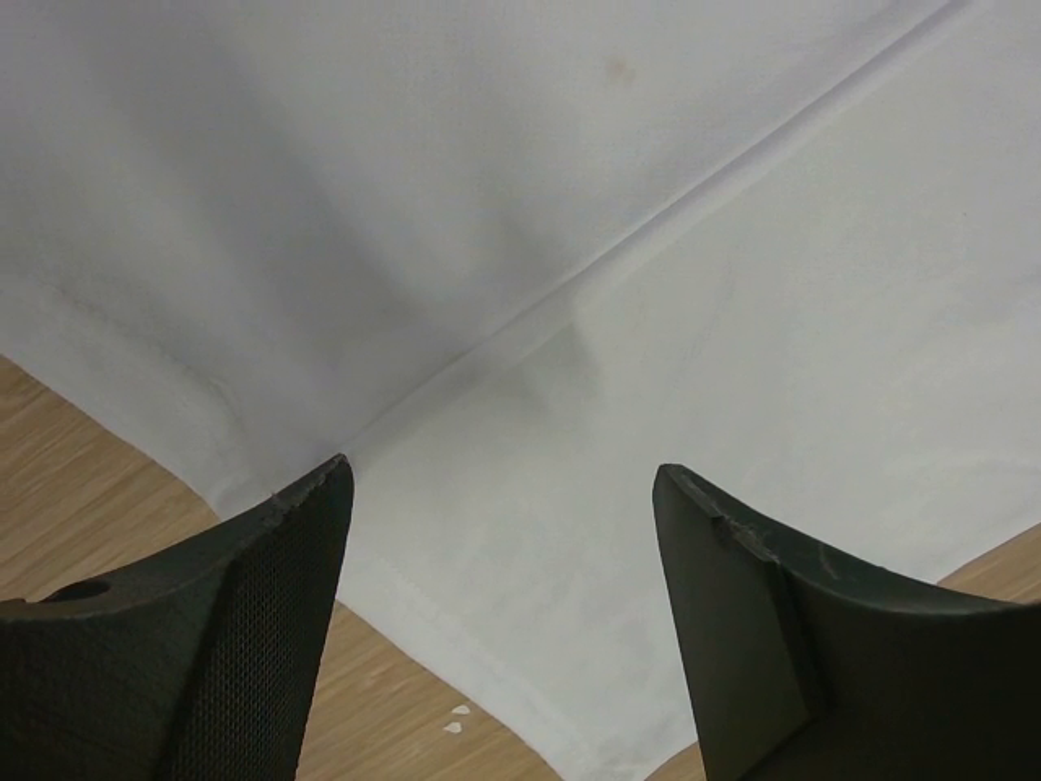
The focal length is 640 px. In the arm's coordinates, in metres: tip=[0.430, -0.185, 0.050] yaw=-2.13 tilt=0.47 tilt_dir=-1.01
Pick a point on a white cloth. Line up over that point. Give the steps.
White cloth: pixel (277, 210)
Spot straight below the gripper: (482, 406)
Gap right in the picture ≈ -0.045 m
Gap up in the picture ≈ 0.055 m
Picture right, in the arm's axes = (cos(yaw), sin(yaw)) = (cos(-2.13), sin(-2.13)) = (-0.531, -0.848)
Picture up, in the arm's axes = (-sin(yaw), cos(yaw)) = (0.848, -0.531)
Move = gap right * picture right + gap up * picture up = -0.045 * (-0.531, -0.848) + 0.055 * (0.848, -0.531) = (0.071, 0.009) m
New position = tip + move = (0.430, -0.185) + (0.071, 0.009) = (0.501, -0.176) m
Length of the move = sqrt(0.071^2 + 0.009^2) = 0.072 m
Lined up to begin with (within 0.02 m)? 0.072 >= 0.02, so no
